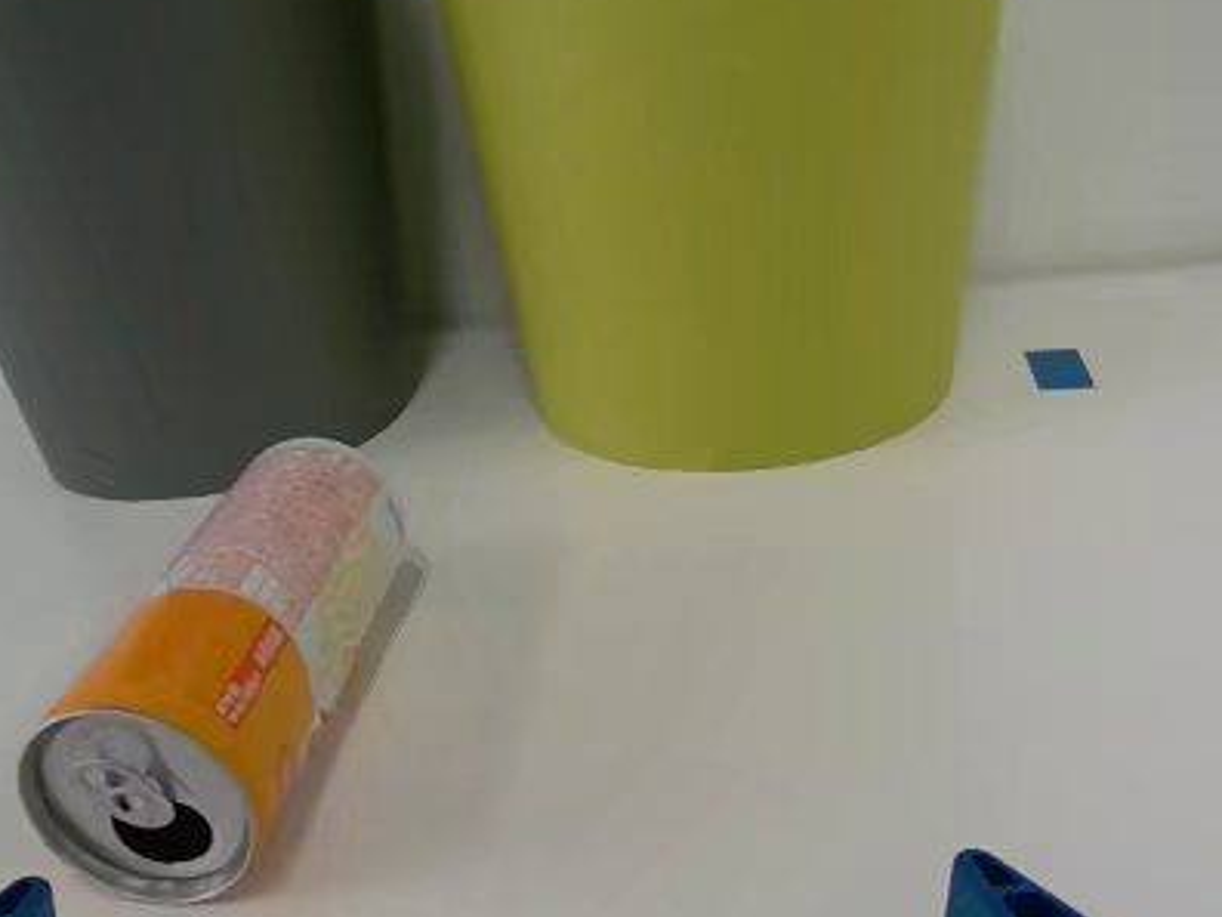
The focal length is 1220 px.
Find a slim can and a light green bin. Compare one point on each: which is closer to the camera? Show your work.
Slim can: pixel (229, 662), depth ≈ 26.1 cm
Light green bin: pixel (723, 26), depth ≈ 32.8 cm
Comparison: 26.1 < 32.8
Closer: slim can
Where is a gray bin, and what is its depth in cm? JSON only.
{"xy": [140, 146], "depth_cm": 38.2}
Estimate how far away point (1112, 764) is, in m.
0.259
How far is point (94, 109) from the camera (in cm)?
37.4
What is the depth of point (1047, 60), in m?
0.484
